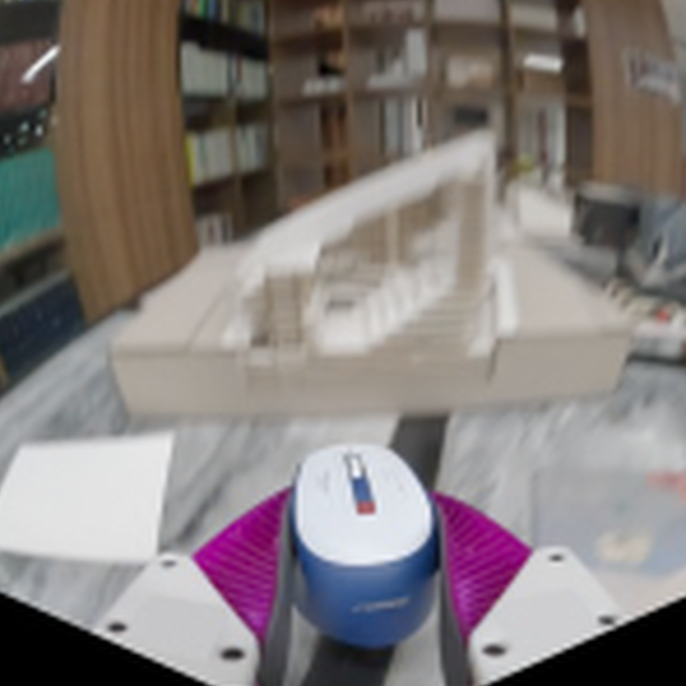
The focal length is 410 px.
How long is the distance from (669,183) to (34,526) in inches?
132.86

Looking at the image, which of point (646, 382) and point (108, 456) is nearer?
point (108, 456)

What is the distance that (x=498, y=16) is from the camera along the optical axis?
2132 millimetres

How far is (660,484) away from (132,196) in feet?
6.238

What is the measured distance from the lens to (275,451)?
14.07 inches

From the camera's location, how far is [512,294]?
1.405 feet

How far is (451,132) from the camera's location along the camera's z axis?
3751mm

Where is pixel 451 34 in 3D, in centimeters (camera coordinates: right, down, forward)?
(82.1, -234.2, 233.0)

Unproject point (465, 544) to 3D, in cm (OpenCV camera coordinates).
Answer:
(3.8, 6.2, 11.0)

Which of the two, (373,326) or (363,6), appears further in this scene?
(363,6)

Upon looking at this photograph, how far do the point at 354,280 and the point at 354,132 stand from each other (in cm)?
271.4

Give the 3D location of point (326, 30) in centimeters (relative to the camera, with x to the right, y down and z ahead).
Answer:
(-13.2, -235.2, 237.6)

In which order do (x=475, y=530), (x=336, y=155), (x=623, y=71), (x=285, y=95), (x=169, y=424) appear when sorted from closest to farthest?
1. (x=475, y=530)
2. (x=169, y=424)
3. (x=623, y=71)
4. (x=285, y=95)
5. (x=336, y=155)

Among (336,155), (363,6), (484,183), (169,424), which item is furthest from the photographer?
(336,155)

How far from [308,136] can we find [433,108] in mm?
1191

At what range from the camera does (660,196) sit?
45.6 centimetres

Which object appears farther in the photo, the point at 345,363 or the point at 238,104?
the point at 238,104

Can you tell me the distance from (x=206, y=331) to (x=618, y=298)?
63.4 cm

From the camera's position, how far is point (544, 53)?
2.362 metres

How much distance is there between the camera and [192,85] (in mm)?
1785

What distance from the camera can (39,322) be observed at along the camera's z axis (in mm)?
1142

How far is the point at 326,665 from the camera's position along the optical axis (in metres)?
0.182

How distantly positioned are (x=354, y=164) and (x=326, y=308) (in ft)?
9.336
